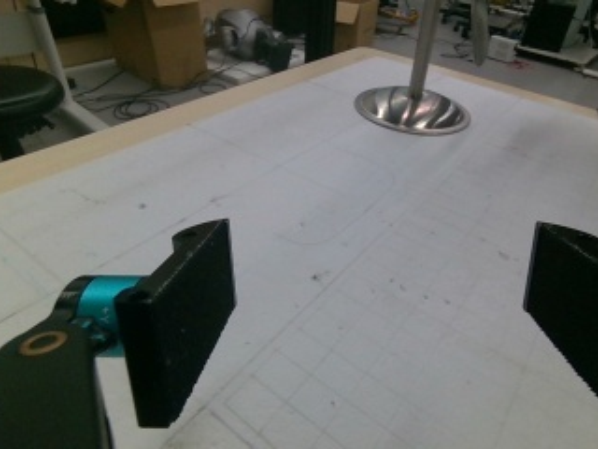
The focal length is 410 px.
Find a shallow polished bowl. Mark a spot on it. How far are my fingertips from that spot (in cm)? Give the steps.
Where the fingertips would meet: pixel (375, 251), depth ≈ 11.4 cm
Shallow polished bowl: pixel (432, 116), depth ≈ 49.7 cm
Forward = object depth - fingertip depth = 49.7 - 11.4 = 38.3 cm
Right of the fingertips ≈ 10.3 cm
Down from the fingertips ≈ -13.9 cm
Straight-line distance = √(forward² + right² + down²) = √(38.3² + 10.3² + (-13.9)²) = 42.0 cm
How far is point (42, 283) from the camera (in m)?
0.253
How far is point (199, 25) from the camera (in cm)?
208.8
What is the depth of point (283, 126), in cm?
45.7
